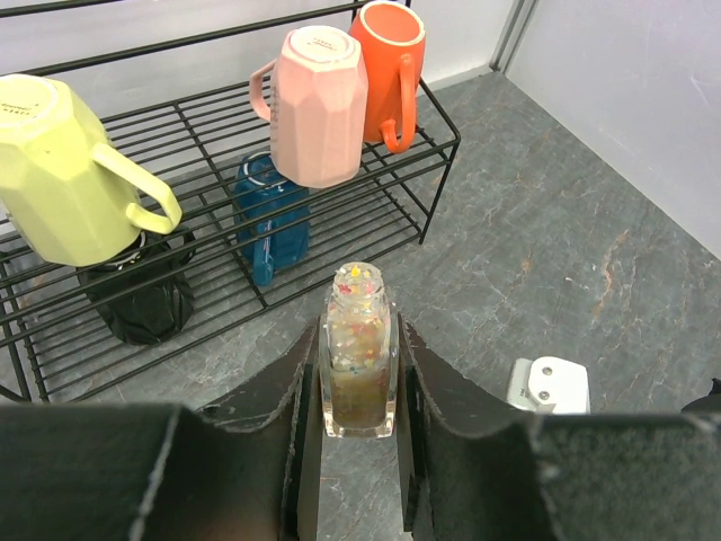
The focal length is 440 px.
<question>Can I get the width of the polish bottle at pixel <358, 361>? Roughly is fine.</question>
<answer>23 mm</answer>
<question>how big is the polish bottle at pixel <358, 361> lengthwise
Roughly is fine.</question>
<answer>51 mm</answer>
